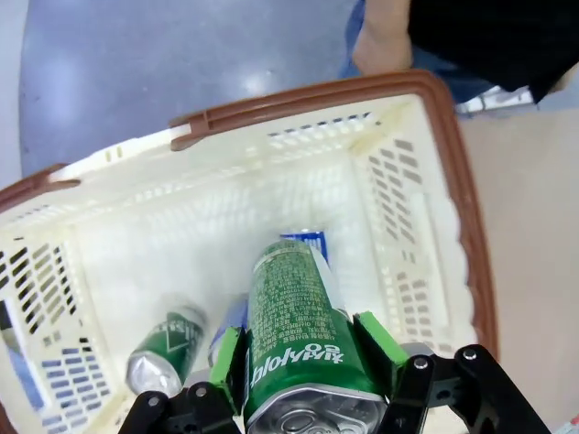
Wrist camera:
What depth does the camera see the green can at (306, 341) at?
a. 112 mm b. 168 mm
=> a
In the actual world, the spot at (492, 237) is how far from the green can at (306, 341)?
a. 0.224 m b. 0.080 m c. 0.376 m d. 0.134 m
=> c
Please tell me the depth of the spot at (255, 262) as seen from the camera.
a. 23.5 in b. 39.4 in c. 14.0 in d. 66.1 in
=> c
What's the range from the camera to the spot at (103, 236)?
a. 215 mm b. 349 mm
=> b
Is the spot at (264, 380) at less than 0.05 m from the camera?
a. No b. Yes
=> a
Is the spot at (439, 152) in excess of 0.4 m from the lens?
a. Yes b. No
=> b
